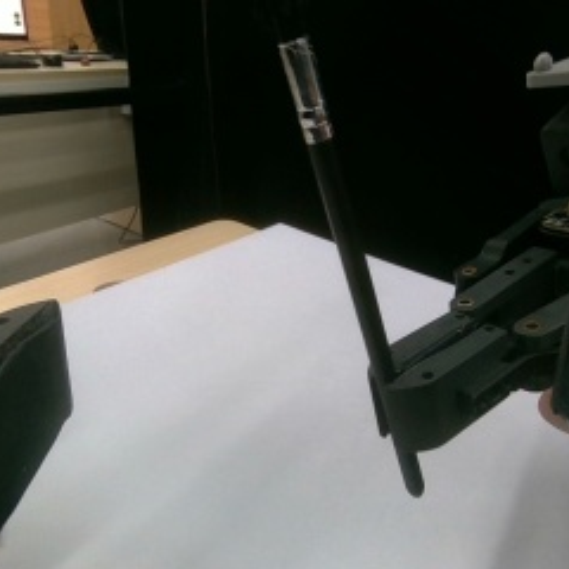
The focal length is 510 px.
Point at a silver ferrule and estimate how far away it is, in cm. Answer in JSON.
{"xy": [295, 50], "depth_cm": 10.1}
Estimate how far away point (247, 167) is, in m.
1.500
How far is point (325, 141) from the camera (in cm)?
10.9
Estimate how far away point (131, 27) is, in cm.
124.5
